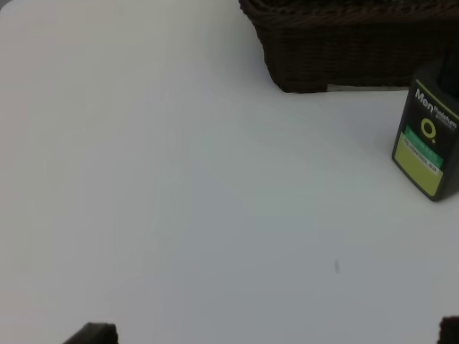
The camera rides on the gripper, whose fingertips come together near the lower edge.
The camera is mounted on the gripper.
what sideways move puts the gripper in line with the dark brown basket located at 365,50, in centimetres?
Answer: 8.9 centimetres to the right.
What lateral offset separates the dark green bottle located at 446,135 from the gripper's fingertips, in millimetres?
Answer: 127 millimetres to the right.
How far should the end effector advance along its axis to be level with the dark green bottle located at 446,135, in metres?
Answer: 0.269 metres.
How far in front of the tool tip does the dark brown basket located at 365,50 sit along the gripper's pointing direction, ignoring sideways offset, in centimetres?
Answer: 38.7 centimetres.
